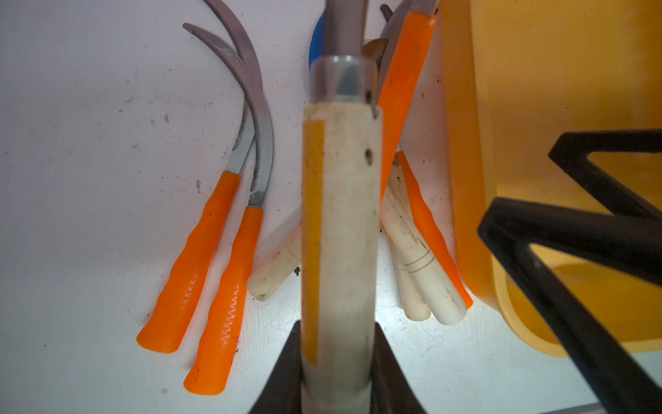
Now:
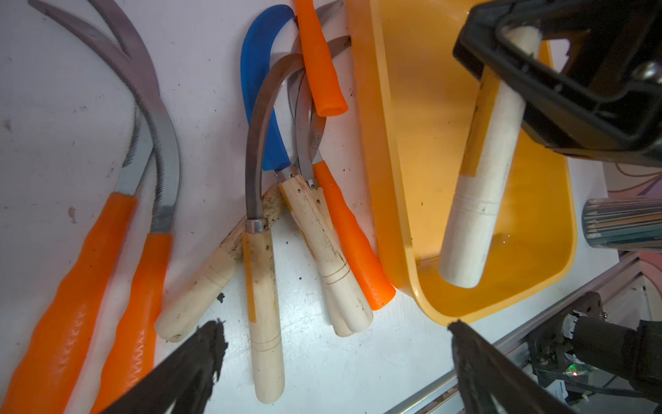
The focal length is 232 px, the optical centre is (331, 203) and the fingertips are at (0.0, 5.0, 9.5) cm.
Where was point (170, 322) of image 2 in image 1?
[258, 282]
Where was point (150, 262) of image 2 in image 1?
[246, 230]
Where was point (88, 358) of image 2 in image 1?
[201, 299]
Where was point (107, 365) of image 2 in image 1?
[212, 307]
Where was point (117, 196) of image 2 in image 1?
[227, 173]
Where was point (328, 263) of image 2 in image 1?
[409, 250]
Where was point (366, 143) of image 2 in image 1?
[452, 132]
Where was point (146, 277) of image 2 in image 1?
[243, 242]
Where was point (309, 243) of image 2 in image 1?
[386, 228]
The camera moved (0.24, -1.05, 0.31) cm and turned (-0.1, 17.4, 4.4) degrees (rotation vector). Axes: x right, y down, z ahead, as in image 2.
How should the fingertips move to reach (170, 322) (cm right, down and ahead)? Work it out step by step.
Same point in image 1: (258, 282)
Lens distortion: small, but non-square pixels can throw off triangulation
Estimated depth ≈ 15.8 cm
Right of the camera ≈ -11.0 cm
Down from the camera ≈ 7.6 cm
From the fingertips = (right, down, depth) - fingertips = (-11.0, 7.6, 15.8) - (0.0, 5.0, 9.5) = (-11.0, 2.6, 6.3) cm
Would closing now pinch that exact spot? no
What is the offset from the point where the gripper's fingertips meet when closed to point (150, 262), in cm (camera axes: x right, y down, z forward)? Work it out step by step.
Same point in image 1: (246, 230)
Lens distortion: small, but non-square pixels can throw off triangulation
Estimated depth ≈ 16.6 cm
Right of the camera ≈ -13.0 cm
Down from the camera ≈ 3.9 cm
From the fingertips = (right, down, depth) - fingertips = (-13.0, 3.9, 16.6) - (0.0, 5.0, 9.5) = (-13.0, -1.1, 7.1) cm
Would closing now pinch that exact spot? no
